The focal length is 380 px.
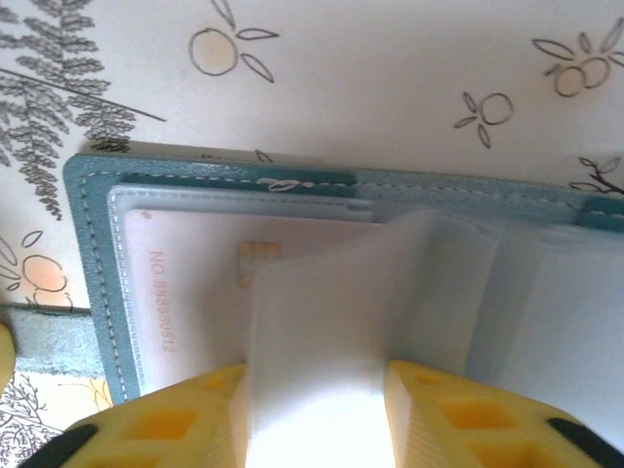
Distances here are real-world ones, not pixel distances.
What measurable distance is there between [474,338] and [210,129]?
71 mm

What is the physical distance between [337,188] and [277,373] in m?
0.045

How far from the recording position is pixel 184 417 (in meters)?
0.071

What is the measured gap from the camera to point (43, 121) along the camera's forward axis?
0.075 m

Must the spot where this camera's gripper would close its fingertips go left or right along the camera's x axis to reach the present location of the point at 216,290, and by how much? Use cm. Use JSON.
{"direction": "left", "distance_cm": 2.2}

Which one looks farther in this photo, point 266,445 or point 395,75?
point 266,445

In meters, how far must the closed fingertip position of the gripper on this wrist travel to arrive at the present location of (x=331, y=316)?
0.022

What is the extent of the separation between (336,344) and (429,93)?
0.054 meters

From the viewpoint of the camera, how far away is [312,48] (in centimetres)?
6.7

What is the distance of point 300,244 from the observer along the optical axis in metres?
0.076

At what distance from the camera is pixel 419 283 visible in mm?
78

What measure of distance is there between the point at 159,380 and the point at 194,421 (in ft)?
0.121

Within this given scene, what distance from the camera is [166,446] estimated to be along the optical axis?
0.191ft

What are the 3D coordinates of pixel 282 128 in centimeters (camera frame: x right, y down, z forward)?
(-0.6, -2.0, 7.3)

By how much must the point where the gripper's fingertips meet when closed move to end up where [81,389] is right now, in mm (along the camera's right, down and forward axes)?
(-67, 8, 13)

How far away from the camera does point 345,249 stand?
0.248 feet

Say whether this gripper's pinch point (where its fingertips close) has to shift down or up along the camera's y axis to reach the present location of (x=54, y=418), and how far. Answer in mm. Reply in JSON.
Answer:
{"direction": "down", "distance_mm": 20}

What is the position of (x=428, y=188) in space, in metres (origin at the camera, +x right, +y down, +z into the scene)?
(0.022, -0.009, 0.074)

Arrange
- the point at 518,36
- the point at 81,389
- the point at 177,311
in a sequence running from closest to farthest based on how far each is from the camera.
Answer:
the point at 518,36, the point at 177,311, the point at 81,389

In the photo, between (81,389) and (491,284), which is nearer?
(491,284)

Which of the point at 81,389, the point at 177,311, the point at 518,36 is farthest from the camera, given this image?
the point at 81,389

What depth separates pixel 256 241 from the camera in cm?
7.7

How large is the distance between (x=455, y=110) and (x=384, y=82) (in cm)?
1.4

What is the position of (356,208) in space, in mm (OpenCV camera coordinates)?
(8, -5, 73)

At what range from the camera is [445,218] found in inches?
2.86
